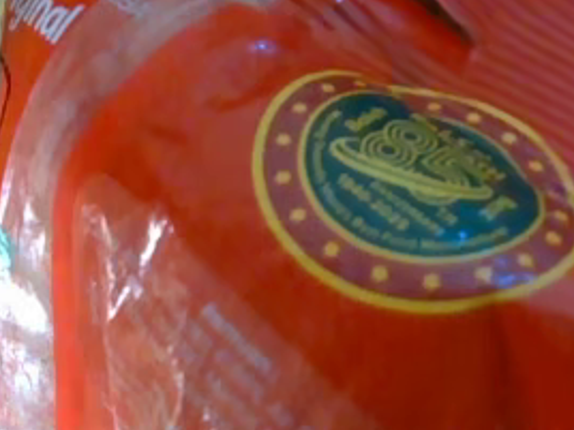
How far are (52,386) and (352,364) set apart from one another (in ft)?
0.14

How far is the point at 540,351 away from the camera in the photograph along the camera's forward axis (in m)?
0.07

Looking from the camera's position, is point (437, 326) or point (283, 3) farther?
point (283, 3)

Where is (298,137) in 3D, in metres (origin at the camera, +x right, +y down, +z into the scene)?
(0.001, -0.008, 0.075)

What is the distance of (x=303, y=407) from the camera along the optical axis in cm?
6.5

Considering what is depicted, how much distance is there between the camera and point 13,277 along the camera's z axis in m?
0.09

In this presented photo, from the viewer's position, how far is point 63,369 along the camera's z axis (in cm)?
8.4

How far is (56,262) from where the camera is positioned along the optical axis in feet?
0.27

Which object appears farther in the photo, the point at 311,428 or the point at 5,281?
the point at 5,281

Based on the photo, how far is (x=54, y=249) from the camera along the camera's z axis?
0.266 ft

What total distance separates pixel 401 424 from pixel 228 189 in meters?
0.03

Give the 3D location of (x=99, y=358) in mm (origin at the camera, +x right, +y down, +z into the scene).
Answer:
(-22, 17, 78)

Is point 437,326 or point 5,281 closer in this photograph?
point 437,326

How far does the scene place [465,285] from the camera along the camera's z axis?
2.66 inches

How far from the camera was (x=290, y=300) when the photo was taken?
0.220 ft

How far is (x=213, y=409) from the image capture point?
0.07 meters

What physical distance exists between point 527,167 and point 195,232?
35 mm

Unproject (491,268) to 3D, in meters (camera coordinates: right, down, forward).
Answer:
(0.019, 0.005, 0.069)

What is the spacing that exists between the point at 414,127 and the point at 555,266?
0.79 inches
